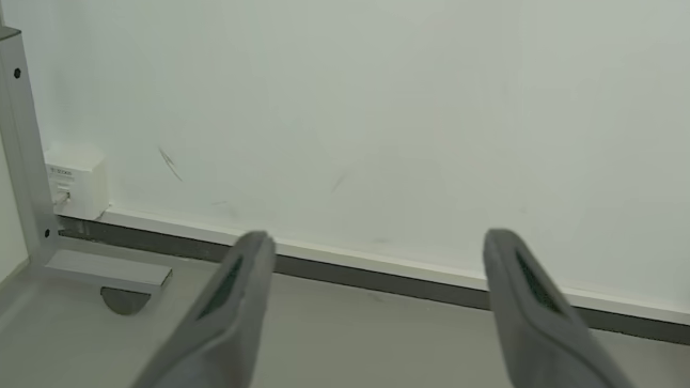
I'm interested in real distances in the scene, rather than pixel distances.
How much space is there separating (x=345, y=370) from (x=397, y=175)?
0.288 m

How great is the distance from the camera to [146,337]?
72.8 cm

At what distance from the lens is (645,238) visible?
76.7 cm

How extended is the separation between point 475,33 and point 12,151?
1.931 ft

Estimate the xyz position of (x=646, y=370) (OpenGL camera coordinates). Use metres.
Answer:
(0.473, -0.276, -0.784)

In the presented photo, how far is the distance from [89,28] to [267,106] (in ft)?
0.859

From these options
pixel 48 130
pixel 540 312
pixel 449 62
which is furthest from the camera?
pixel 48 130

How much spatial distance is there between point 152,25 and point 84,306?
0.412 metres

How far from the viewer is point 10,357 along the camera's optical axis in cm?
67.3

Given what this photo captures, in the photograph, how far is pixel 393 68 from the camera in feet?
2.288

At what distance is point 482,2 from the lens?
64.4 centimetres

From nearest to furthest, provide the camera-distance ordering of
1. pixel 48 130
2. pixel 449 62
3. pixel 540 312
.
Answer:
pixel 540 312 < pixel 449 62 < pixel 48 130

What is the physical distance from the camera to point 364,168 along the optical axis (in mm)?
773

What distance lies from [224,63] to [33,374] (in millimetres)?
470

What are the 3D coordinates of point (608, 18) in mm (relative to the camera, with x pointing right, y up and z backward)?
(326, 218, -631)

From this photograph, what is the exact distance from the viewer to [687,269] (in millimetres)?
785

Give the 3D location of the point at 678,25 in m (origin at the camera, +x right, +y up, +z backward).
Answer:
(0.413, 0.210, -0.623)

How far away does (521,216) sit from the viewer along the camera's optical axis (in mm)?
775

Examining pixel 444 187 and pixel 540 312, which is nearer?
pixel 540 312

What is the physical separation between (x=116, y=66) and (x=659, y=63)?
0.729 metres

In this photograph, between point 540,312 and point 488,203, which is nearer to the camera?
point 540,312

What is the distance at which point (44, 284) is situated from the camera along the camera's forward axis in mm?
786

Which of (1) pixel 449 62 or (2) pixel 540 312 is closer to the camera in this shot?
(2) pixel 540 312
